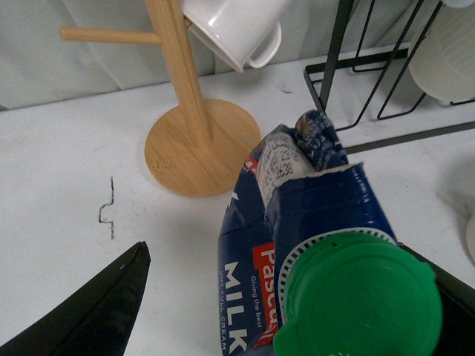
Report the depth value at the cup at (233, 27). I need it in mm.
203 millimeters
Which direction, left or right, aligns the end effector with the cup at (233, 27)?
Left
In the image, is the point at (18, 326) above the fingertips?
No
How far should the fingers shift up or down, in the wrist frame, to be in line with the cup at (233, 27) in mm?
60 millimeters up
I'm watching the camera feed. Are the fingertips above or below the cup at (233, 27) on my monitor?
Below
